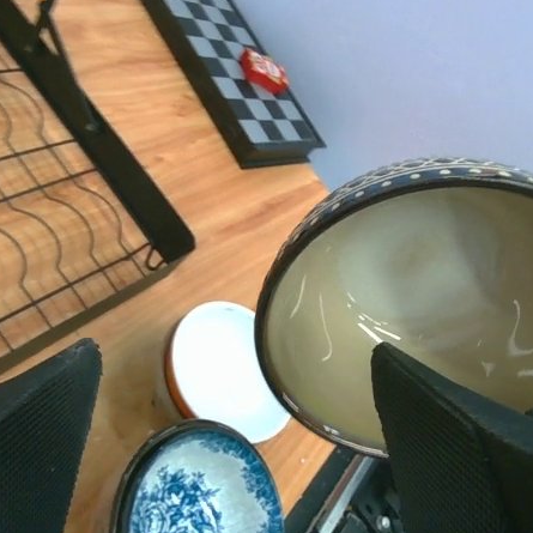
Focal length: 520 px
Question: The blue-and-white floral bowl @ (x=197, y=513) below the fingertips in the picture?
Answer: Yes

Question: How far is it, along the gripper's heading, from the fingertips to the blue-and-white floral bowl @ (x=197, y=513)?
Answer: 2.6 cm

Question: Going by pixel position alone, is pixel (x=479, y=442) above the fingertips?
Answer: No

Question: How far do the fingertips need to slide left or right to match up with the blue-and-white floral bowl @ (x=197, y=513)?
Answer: Left by 2.7 cm

